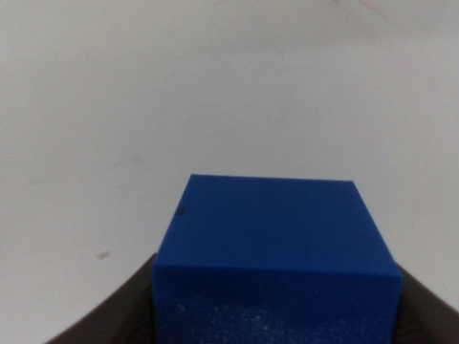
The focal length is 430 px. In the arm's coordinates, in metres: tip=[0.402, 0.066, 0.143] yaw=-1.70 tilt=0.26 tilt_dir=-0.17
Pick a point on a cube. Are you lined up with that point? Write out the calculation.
Cube: pixel (274, 257)
Where the gripper would land: (264, 290)
Error right in the picture ≈ 0.002 m
Error up in the picture ≈ 0.015 m
Picture right, in the arm's axes = (cos(yaw), sin(yaw)) = (cos(-1.70), sin(-1.70)) = (-0.129, -0.992)
Picture up, in the arm's axes = (-sin(yaw), cos(yaw)) = (0.992, -0.129)
Move = error right · picture right + error up · picture up = 0.002 · (-0.129, -0.992) + 0.015 · (0.992, -0.129) = (0.015, -0.004) m
New position = tip + move = (0.402, 0.066) + (0.015, -0.004) = (0.417, 0.062) m
Distance to move = √(0.015² + (-0.004)²) = 0.016 m
Lined up (within 0.02 m)? 0.016 < 0.02, so yes
